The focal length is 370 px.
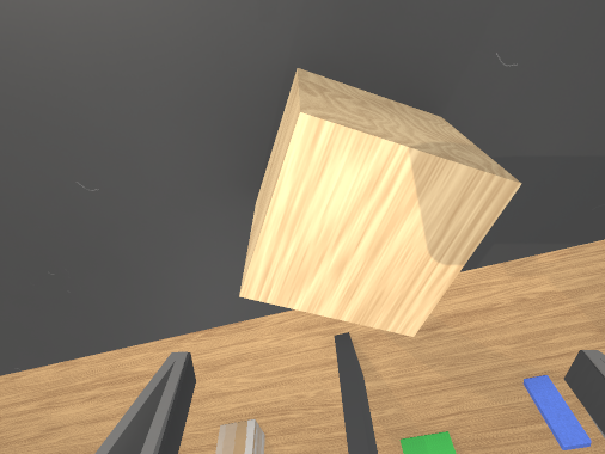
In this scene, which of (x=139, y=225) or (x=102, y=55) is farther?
(x=139, y=225)

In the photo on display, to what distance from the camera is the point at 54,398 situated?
150.3 centimetres

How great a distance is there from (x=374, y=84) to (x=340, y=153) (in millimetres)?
54

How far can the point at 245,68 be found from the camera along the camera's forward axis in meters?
0.115

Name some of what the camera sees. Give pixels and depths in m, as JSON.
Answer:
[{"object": "cube", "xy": [367, 208], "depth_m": 0.084}]

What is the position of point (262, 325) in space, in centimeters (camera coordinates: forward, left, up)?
(129.9, 14.1, -34.1)

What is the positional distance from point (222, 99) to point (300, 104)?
5.2 centimetres

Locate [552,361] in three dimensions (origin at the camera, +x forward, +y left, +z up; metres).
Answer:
(1.434, -0.944, -0.504)

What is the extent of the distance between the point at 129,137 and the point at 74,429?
198.7 cm

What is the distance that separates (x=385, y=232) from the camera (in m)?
0.088

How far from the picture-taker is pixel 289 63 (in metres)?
0.114

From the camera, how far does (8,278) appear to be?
0.521 ft

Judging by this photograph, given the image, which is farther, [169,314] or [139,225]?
[169,314]

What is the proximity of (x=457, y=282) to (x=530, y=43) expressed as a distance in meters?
1.201

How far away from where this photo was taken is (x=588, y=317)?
4.293ft

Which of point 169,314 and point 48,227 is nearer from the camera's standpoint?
point 48,227

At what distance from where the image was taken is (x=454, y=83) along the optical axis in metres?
0.119

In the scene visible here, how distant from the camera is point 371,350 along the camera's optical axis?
4.532ft
